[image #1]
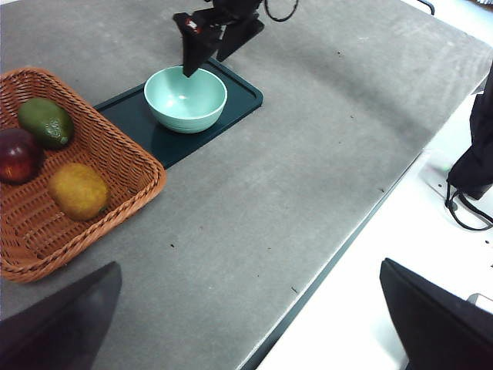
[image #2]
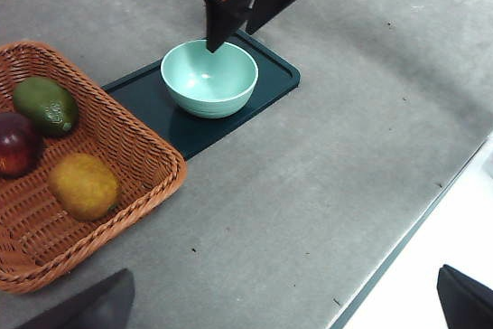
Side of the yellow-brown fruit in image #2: left.
